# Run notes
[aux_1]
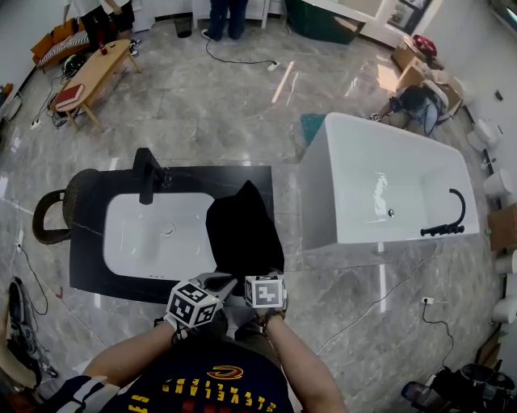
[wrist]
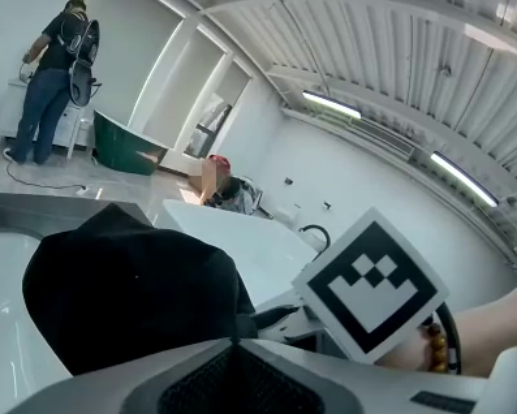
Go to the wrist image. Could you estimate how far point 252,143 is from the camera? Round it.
Roughly 506 centimetres from the viewpoint.
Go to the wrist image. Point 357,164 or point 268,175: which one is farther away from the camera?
Farther: point 268,175
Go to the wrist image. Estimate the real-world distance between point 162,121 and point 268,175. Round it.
I get 295 centimetres.
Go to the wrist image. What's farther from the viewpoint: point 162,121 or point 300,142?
I think point 300,142.
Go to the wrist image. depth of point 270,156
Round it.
Close to 540 centimetres.
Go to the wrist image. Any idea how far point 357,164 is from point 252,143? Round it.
~254 centimetres
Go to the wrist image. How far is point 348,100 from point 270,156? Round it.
roughly 240 centimetres
